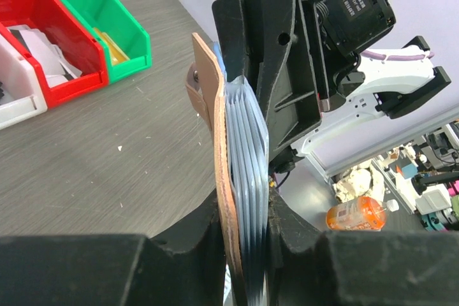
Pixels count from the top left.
<question>How far should I advance the hand so its fingertips are level with the white bin seen at (2,63)? Tell me briefly.</question>
<answer>25.1 cm.</answer>
<question>is the white bin seen at (2,63) more right than the gripper fingers
Reply YES or NO.</question>
<answer>NO</answer>
